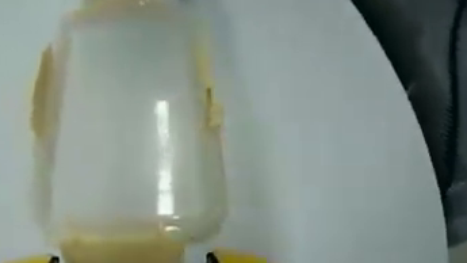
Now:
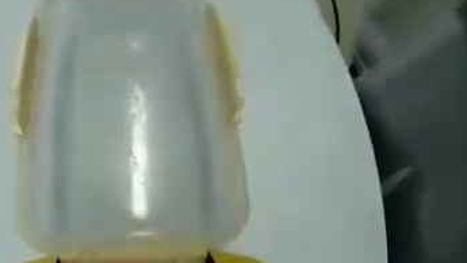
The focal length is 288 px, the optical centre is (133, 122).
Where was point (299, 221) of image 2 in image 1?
out of view
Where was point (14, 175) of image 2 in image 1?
out of view
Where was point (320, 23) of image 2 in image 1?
out of view
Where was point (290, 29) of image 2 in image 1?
out of view
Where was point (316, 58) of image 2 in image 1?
out of view
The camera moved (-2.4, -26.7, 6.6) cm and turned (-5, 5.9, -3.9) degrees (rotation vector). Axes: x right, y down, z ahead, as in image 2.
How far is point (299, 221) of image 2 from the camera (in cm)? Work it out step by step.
In image 1: out of view, so can't triangulate
Estimated depth ≈ 18.2 cm
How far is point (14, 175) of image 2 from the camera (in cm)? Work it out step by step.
In image 1: out of view, so can't triangulate
Estimated depth ≈ 20.3 cm
